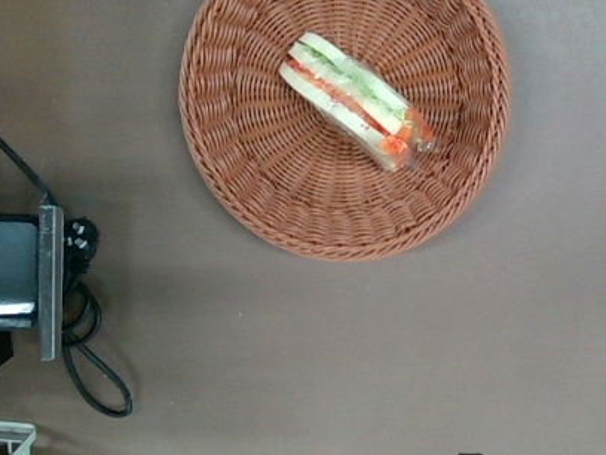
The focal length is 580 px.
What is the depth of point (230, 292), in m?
0.61
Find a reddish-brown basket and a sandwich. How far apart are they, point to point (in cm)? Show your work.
Reddish-brown basket: at (266, 188), depth ≈ 56.9 cm
Sandwich: at (349, 103), depth ≈ 46.6 cm
Offset in the image plane ≈ 10.5 cm
Depth offset = 56.9 - 46.6 = 10.3 cm
Straight-line distance = √(offset in the image plane² + depth offset²) = √(10.5² + 10.3²) = 14.7 cm
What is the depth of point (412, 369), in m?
0.64
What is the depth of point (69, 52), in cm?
54.7
